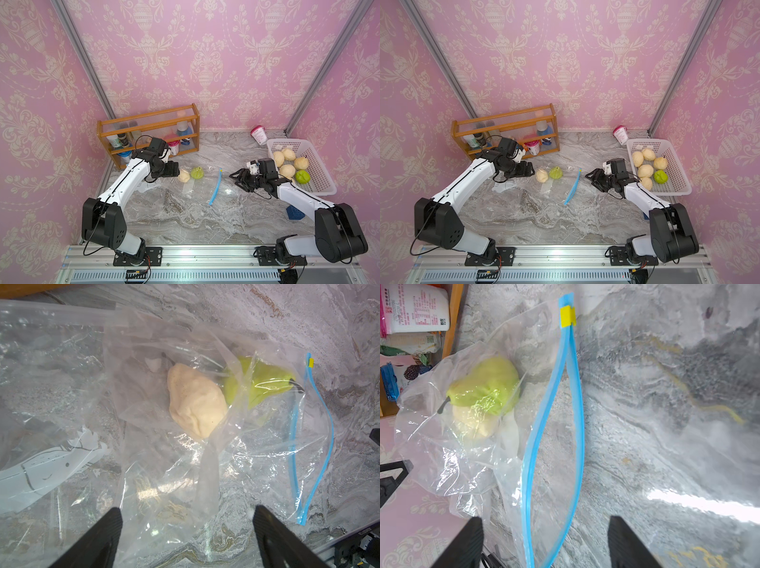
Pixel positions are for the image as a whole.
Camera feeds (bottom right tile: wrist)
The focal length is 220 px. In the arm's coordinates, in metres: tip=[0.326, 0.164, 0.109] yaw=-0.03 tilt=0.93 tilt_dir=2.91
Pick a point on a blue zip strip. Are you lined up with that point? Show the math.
Blue zip strip: at (572, 352)
Going straight down, the gripper lands at: (659, 456)
Offset right in the image ≈ -0.077 m
Offset up in the image ≈ 0.062 m
Image right, in the arm's axes = (cos(yaw), sin(yaw)) = (cos(-0.03), sin(-0.03)) = (1.000, -0.030)
Image up, in the arm's axes = (-sin(yaw), cos(yaw)) = (0.030, 1.000)
Move = offset right * image right + offset up * image up = -0.077 * (1.000, -0.030) + 0.062 * (0.030, 1.000) = (-0.075, 0.064) m
New position = tip + move = (0.326, 0.164) + (-0.075, 0.064) = (0.251, 0.228) m
Distance to move = sqrt((-0.075)^2 + 0.064^2) = 0.099 m
Lined up (within 0.02 m)? 0.099 >= 0.02, so no
